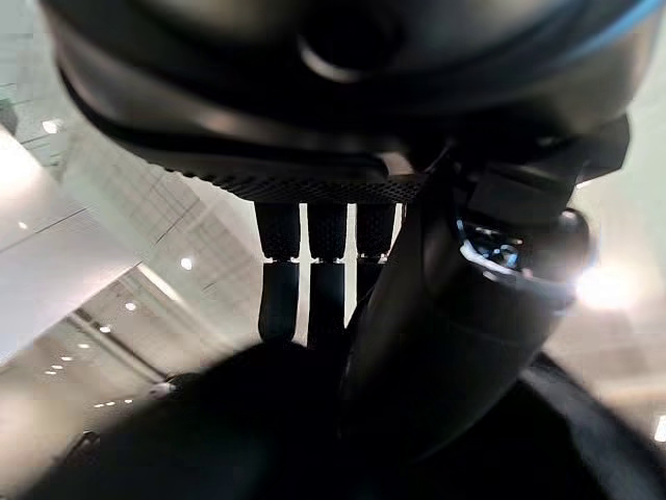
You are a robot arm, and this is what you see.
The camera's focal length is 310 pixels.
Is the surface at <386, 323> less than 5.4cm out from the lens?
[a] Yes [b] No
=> b
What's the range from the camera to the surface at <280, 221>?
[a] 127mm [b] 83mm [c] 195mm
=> a
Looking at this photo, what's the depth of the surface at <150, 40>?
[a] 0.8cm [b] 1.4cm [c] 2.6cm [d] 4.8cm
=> d
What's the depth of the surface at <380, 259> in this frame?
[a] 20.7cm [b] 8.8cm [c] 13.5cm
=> c
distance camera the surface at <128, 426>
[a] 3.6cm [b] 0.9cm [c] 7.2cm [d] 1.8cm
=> c
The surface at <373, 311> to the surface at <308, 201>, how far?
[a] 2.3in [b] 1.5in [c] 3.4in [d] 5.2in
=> b
